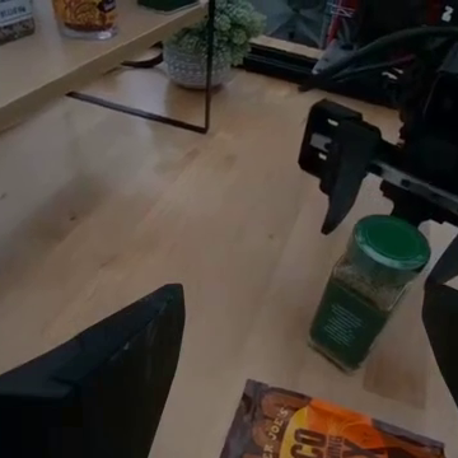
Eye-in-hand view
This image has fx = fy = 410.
<question>Is the jar seen at (368, 293) sitting left or right of the fingertips?</question>
<answer>right</answer>
<question>Suppose you drive the end effector forward by 21 centimetres. Would you still come up short of the jar seen at (368, 293)? True or false?</question>
<answer>false</answer>
